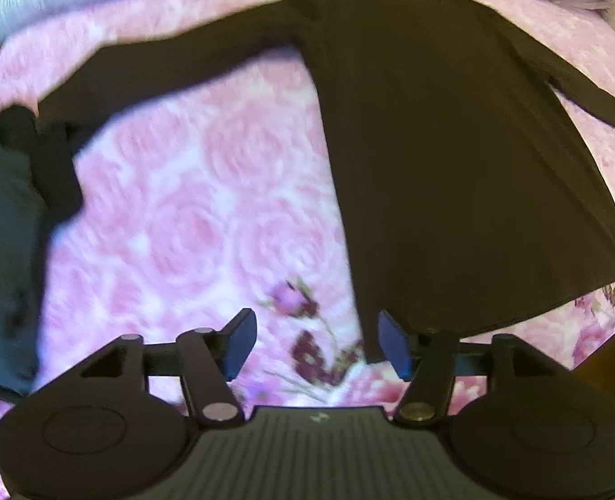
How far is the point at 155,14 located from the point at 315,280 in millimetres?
580

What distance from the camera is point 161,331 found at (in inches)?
11.91

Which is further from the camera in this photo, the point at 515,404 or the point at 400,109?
the point at 400,109

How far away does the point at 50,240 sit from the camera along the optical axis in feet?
1.063

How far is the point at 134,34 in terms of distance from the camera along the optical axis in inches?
17.75

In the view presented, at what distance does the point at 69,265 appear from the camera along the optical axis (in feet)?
1.040

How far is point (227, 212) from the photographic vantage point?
0.346 meters

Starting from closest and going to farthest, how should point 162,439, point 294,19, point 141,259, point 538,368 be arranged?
point 162,439 < point 538,368 < point 141,259 < point 294,19

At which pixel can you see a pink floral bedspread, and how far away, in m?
(199, 227), 0.339 m

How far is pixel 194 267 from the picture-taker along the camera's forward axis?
32.5 cm

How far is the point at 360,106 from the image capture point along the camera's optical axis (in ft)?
1.299

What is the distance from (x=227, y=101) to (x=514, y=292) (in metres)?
0.424

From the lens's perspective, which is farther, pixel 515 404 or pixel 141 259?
pixel 141 259

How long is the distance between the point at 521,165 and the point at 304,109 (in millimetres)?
301

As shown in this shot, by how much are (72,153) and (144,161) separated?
0.420 feet

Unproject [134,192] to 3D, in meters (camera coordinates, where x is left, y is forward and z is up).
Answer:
(0.201, 0.349, 0.066)

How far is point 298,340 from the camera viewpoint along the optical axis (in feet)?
1.008

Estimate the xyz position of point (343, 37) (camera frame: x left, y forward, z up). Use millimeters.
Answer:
(-50, 427, 318)
